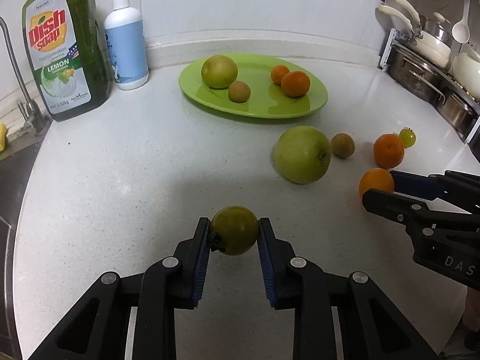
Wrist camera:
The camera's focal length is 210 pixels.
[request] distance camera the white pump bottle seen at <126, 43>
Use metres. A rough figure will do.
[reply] About 0.23 metres.
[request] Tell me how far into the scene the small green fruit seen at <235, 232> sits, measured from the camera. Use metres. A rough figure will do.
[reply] Around 0.10 metres.
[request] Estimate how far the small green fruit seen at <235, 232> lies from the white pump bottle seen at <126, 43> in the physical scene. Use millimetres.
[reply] Just about 293 millimetres.
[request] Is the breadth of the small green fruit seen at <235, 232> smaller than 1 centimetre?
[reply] no
